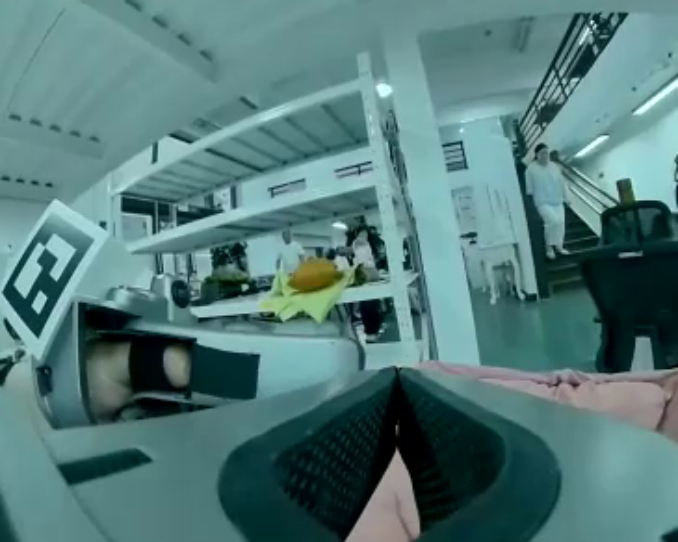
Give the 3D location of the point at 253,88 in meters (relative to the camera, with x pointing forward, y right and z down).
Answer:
(2.263, -0.852, -1.626)

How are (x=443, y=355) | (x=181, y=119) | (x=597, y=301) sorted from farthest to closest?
1. (x=181, y=119)
2. (x=443, y=355)
3. (x=597, y=301)

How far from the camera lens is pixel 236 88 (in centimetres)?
221.2

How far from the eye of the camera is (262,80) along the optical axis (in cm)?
218.3

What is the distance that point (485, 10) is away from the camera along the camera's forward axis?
1117mm

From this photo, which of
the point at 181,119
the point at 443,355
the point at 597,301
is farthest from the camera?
the point at 181,119

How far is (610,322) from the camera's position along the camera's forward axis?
849 mm

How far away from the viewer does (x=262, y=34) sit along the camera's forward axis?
1.658m

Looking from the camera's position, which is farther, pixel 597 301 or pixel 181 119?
pixel 181 119

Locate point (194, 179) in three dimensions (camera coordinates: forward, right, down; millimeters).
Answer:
(1746, -969, -571)

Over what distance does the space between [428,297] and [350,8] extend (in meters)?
1.965

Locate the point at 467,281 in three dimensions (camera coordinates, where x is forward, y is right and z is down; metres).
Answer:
(1.272, 0.621, 0.061)

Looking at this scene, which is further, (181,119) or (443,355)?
(181,119)

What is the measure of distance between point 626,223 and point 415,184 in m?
0.986

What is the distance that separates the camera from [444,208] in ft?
4.164

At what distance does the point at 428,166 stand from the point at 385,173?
47.3 centimetres

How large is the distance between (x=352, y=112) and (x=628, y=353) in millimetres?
1664

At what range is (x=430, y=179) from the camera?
1.278 metres

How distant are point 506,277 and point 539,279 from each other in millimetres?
418

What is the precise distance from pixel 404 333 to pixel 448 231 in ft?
1.976

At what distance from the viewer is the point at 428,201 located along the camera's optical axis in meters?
1.292

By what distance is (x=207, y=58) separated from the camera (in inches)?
72.03
